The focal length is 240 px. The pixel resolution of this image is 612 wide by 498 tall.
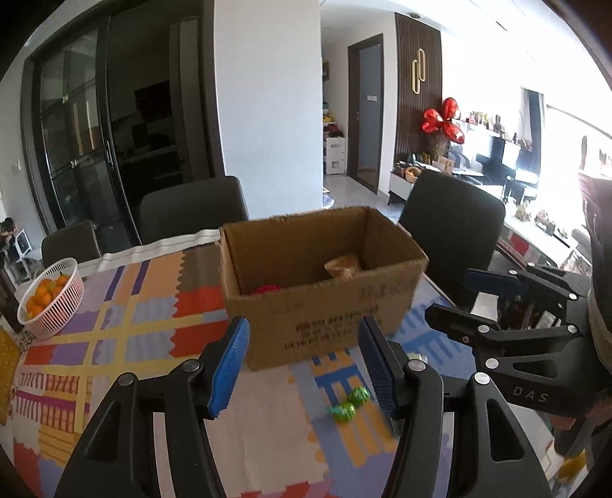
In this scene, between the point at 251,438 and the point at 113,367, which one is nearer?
the point at 251,438

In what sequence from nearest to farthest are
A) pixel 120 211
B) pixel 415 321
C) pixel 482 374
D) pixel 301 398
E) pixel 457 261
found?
pixel 482 374, pixel 301 398, pixel 415 321, pixel 457 261, pixel 120 211

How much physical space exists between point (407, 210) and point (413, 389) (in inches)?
33.42

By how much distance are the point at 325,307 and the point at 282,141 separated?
49.14 inches

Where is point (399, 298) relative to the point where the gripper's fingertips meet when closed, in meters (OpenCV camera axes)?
(0.121, 0.012, 0.144)

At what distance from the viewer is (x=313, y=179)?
143.3 cm

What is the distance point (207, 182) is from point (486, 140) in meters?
3.691

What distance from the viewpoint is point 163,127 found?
2504 mm

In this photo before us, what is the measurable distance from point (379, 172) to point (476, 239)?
2.308 meters

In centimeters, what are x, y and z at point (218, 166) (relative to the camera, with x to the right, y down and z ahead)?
(-47.9, -53.4, 120.6)

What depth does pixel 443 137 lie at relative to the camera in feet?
6.596

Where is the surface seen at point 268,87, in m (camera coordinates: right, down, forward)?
(-0.188, -0.943, 1.024)

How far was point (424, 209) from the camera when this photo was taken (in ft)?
2.440

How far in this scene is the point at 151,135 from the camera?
99.06 inches

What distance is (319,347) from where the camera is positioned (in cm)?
29.6

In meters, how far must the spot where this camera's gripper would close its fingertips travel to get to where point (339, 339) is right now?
0.185

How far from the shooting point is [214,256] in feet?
1.731

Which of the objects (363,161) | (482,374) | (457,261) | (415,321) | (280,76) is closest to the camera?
(482,374)

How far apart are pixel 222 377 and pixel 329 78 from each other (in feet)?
14.297

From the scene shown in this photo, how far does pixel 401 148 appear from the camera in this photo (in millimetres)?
2218

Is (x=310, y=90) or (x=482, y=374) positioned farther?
(x=310, y=90)

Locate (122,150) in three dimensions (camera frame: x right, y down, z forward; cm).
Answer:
(-268.9, -164.2, 244.3)

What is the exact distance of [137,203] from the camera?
274.2cm

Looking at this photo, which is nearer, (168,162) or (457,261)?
(457,261)

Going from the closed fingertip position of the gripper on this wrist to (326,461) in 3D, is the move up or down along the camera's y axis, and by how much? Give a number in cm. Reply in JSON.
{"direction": "down", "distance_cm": 19.2}

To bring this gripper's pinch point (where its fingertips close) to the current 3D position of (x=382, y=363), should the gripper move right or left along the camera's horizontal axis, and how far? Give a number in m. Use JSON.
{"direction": "right", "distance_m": 0.031}

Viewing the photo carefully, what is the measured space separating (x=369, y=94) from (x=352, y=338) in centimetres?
358.7
